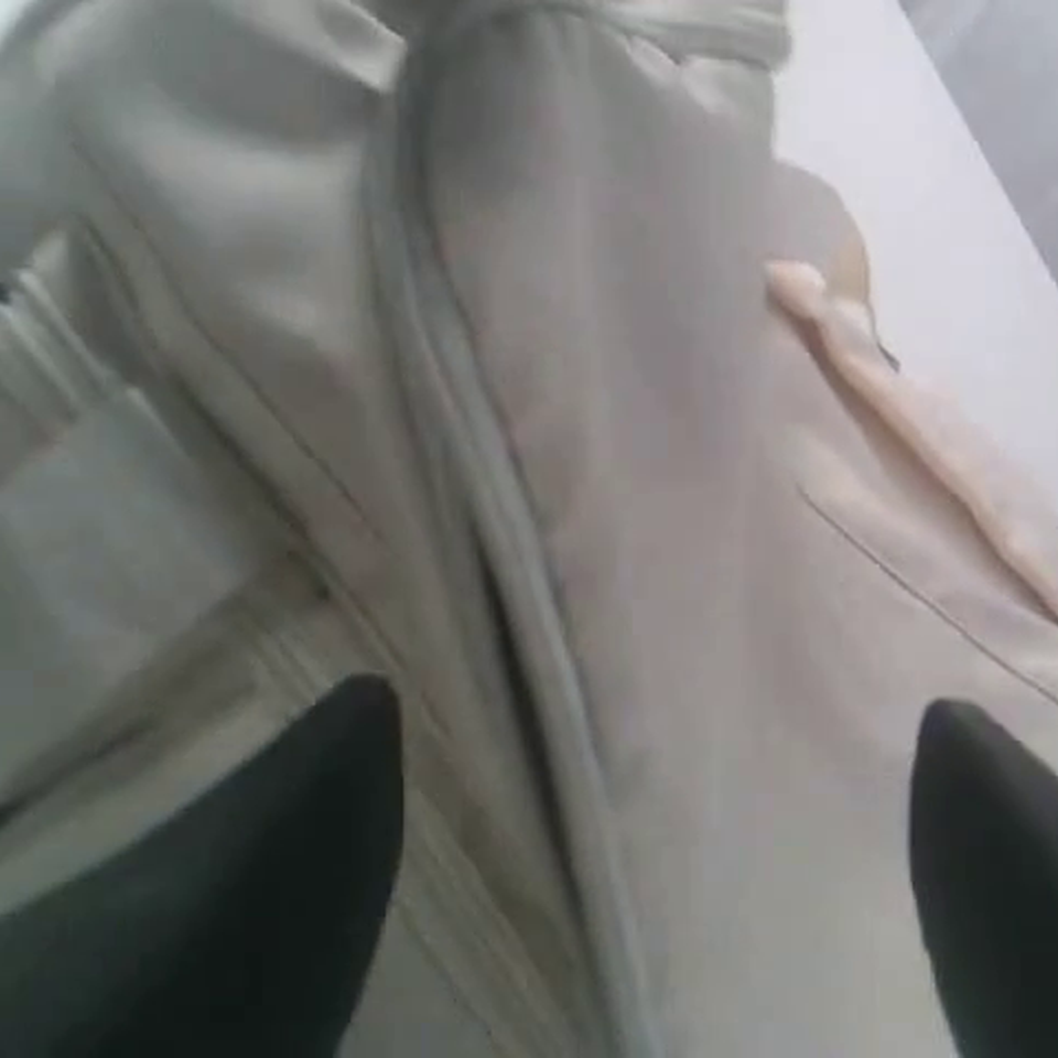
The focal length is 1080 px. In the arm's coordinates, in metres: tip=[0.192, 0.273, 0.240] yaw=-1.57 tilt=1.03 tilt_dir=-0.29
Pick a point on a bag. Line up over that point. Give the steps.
Bag: pixel (435, 353)
Going straight down, the gripper lands at: (405, 958)
Gap right in the picture ≈ -0.024 m (measured in the arm's xy plane; from this camera angle, the point appears right of the landing spot)
Gap up in the picture ≈ 0.084 m
Picture right, in the arm's axes = (cos(yaw), sin(yaw)) = (cos(-1.57), sin(-1.57)) = (0.001, -1.000)
Picture up, in the arm's axes = (-sin(yaw), cos(yaw)) = (1.000, 0.001)
Move = gap right × picture right + gap up × picture up = -0.024 × (0.001, -1.000) + 0.084 × (1.000, 0.001) = (0.084, 0.024) m
Target = tip + move = (0.192, 0.273) + (0.084, 0.024) = (0.276, 0.297) m
Length of the move = √(0.084² + 0.024²) = 0.087 m
Lined up to begin with (within 0.02 m)? 0.087 ≥ 0.02, so no
